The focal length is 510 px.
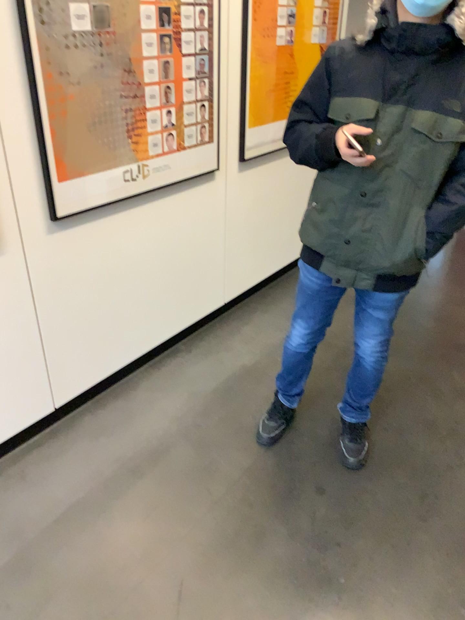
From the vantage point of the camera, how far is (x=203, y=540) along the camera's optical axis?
1.66m

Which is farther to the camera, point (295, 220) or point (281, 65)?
point (295, 220)

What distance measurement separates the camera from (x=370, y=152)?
1.39 meters

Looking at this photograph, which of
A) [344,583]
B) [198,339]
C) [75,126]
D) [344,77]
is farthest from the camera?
[198,339]

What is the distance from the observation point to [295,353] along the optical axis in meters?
1.87

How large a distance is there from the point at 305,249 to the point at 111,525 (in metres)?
1.11

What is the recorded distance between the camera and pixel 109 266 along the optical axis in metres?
2.08

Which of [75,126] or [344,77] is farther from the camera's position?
[75,126]

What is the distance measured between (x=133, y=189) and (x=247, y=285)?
3.77 feet

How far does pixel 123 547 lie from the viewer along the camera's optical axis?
1633 mm

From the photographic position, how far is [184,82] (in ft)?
6.86

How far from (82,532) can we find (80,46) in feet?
5.17

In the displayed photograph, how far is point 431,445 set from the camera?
2.06m

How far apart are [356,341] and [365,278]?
0.34 metres

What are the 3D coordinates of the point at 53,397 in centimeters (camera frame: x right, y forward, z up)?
(-71, 204, -37)

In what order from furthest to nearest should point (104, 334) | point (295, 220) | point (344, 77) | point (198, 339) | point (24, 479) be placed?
point (295, 220) > point (198, 339) > point (104, 334) > point (24, 479) > point (344, 77)

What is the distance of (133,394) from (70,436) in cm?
34

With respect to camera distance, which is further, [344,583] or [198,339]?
[198,339]

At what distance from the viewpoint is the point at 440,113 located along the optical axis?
1.36m

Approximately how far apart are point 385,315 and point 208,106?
1222 millimetres

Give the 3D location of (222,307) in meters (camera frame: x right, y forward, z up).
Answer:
(-0.05, 2.92, -0.02)

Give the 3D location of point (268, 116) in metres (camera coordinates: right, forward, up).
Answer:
(0.19, 2.65, 0.96)

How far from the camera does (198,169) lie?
2.30 meters
